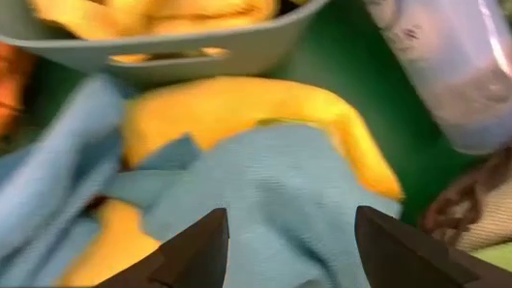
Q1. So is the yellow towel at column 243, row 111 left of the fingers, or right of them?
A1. left

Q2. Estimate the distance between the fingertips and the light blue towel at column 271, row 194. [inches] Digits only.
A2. 1.5

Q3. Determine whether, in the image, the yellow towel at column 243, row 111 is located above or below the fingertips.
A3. above

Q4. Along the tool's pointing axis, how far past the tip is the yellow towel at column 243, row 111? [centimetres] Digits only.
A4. 11.9

